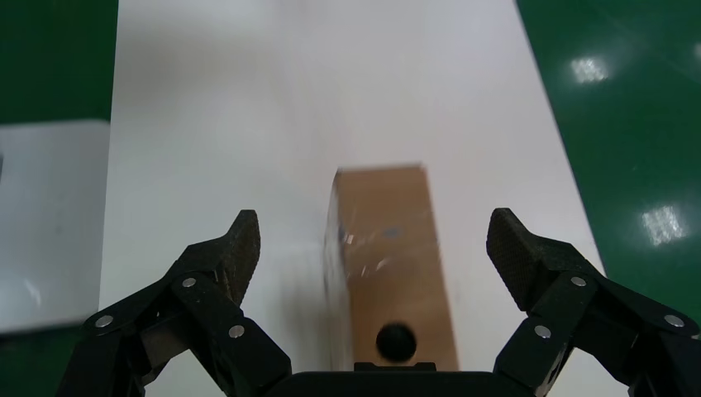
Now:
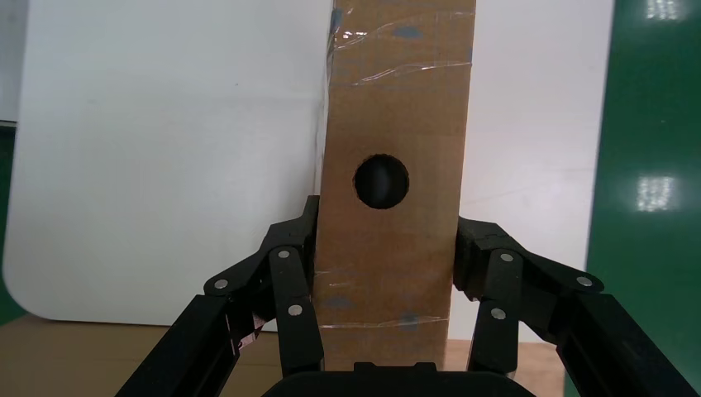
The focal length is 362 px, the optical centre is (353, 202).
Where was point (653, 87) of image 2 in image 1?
[610, 169]
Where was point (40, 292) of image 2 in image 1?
out of view
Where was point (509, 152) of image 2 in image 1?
hidden
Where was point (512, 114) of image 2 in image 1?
hidden
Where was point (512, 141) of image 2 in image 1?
hidden
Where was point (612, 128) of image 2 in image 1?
[593, 209]
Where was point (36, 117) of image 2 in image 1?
hidden
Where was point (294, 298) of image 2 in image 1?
on the gripper
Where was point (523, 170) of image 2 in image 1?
hidden
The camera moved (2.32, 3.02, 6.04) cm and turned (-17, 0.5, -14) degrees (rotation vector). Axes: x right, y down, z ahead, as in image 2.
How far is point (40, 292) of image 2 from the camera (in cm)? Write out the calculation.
Match in image 1: out of view, so can't triangulate
Estimated depth: about 33.8 cm
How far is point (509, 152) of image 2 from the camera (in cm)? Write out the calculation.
Match in image 1: hidden, so can't triangulate
Estimated depth: about 37.0 cm
